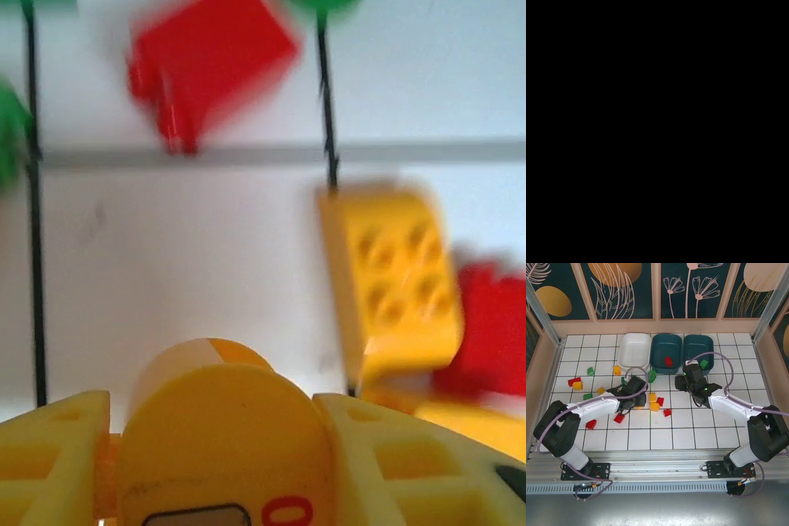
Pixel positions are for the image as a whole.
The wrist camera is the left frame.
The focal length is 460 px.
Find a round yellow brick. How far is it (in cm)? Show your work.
Location: (202, 375)
Endpoints: (123, 432), (327, 432)
Apparent size = 327 - 123 = 204 px
Physical size ≈ 3.2 cm
Depth = focal length * physical size / apparent size = 460 * 3.2 / 204 = 7.2 cm
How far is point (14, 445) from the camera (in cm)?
6.7
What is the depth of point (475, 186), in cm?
16.4
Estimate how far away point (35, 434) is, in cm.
7.1
